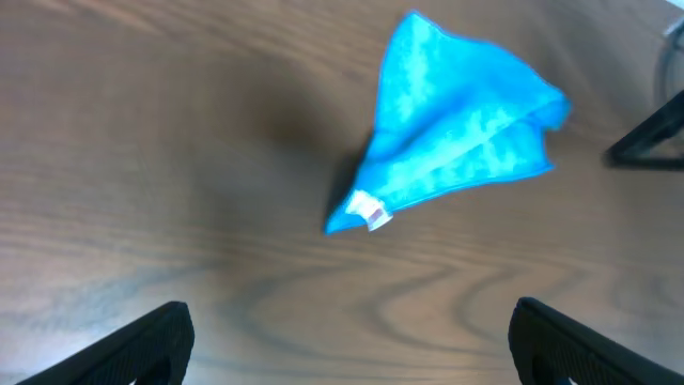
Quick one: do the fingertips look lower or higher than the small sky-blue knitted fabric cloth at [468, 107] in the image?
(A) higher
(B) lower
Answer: B
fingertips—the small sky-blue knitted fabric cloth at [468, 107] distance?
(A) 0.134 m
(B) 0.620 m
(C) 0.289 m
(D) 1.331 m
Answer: C
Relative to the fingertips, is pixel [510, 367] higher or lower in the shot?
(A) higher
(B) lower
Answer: B
